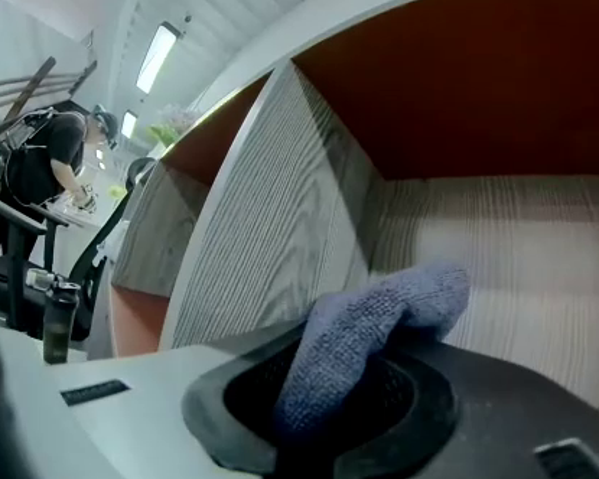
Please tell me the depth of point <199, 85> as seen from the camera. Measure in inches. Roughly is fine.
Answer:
Around 78 inches
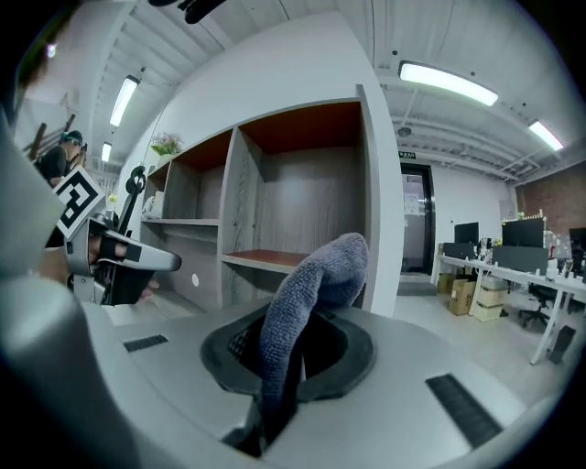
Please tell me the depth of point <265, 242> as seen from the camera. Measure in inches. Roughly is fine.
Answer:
Around 14 inches
